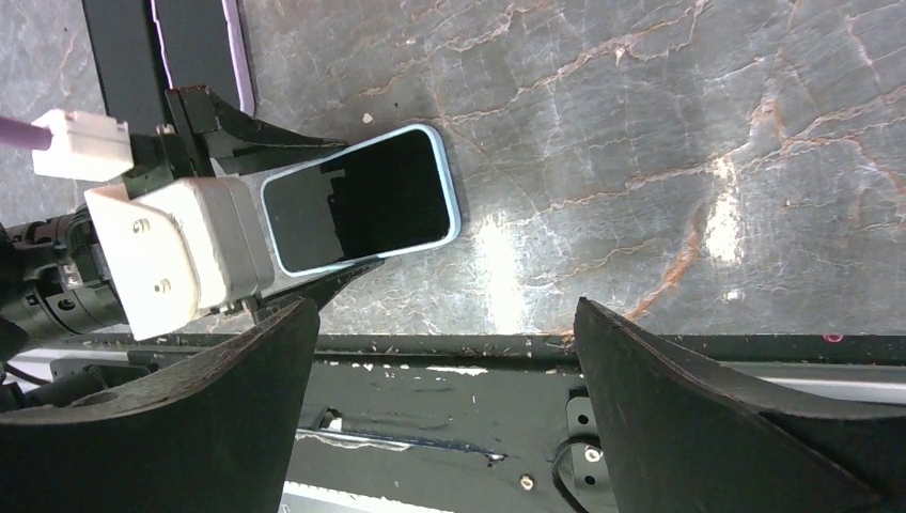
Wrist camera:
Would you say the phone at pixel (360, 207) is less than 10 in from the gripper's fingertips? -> Yes
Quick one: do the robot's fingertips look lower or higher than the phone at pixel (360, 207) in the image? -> Lower
